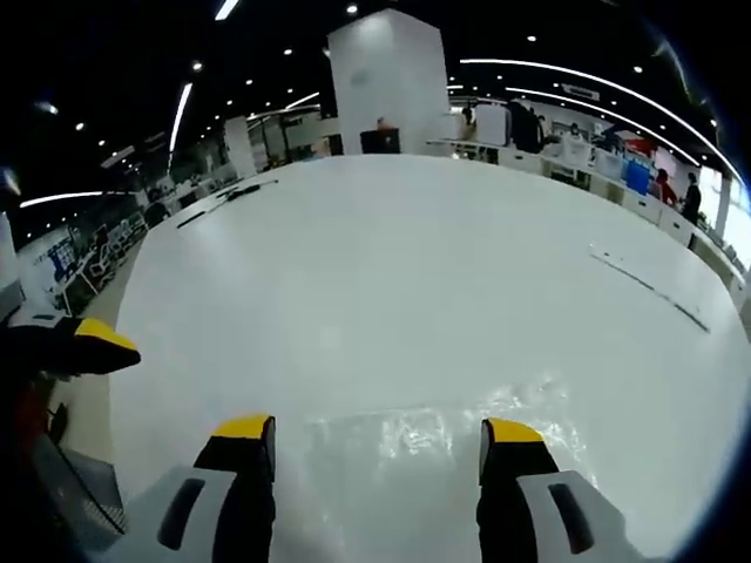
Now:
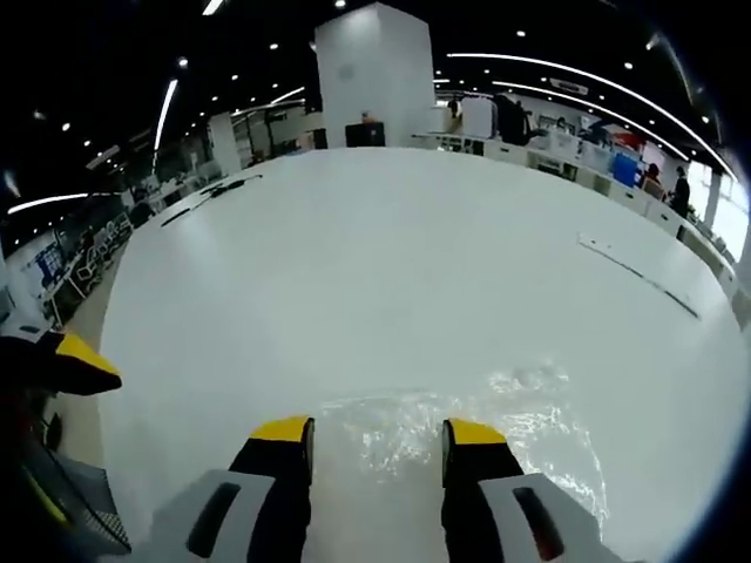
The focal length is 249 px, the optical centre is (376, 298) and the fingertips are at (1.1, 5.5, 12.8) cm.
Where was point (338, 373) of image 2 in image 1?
[352, 382]
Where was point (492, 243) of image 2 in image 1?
[504, 257]
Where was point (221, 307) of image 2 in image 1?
[238, 312]
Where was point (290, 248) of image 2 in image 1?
[307, 256]
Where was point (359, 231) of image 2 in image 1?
[375, 242]
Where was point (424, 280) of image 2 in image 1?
[437, 293]
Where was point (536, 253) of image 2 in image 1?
[548, 268]
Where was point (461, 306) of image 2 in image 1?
[471, 321]
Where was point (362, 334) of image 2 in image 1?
[375, 345]
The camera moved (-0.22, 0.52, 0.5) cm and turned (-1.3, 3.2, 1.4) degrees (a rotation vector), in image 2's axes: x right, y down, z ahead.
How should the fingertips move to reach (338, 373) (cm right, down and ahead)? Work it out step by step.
Same point in image 1: (352, 382)
Lens distortion: small
Without the rotation = (352, 382) rotated by (1.3, -3.2, -1.4) degrees = (340, 377)
Shift in y = 377 - 373 = 4 px, too small to triangulate
Estimated depth ≈ 15.5 cm
Right of the camera ≈ -2.5 cm
Down from the camera ≈ 4.9 cm
From the fingertips = (right, down, depth) - fingertips = (-2.5, 4.9, 15.5) - (1.1, 5.5, 12.8) = (-3.6, -0.6, 2.7) cm
Between the fingers? no
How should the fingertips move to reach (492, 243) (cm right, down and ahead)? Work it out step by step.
Same point in image 1: (504, 257)
Lens distortion: small
Without the rotation = (504, 257) rotated by (1.3, -3.2, -1.4) degrees = (486, 249)
Shift in x = 486 - 492 = -6 px, too small to triangulate
Estimated depth ≈ 26.5 cm
Right of the camera ≈ 13.6 cm
Down from the camera ≈ -6.5 cm
From the fingertips = (right, down, depth) - fingertips = (13.6, -6.5, 26.5) - (1.1, 5.5, 12.8) = (12.5, -12.0, 13.7) cm
Between the fingers? no
